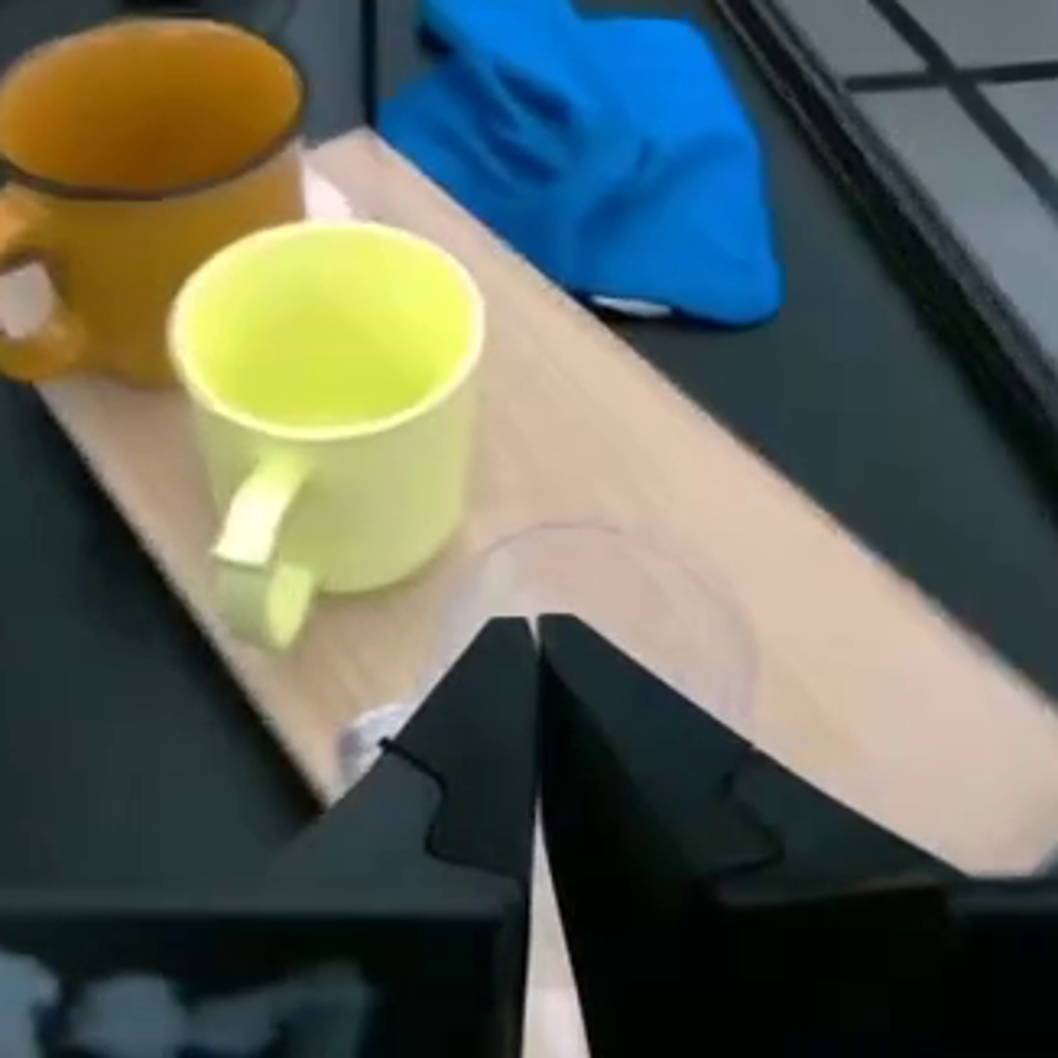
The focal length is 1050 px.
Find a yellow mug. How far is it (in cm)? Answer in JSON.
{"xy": [326, 394], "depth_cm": 34.4}
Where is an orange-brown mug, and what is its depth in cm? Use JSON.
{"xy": [137, 131], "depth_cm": 37.9}
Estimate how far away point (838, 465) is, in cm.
44.0
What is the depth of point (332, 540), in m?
0.304
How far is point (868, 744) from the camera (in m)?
0.303
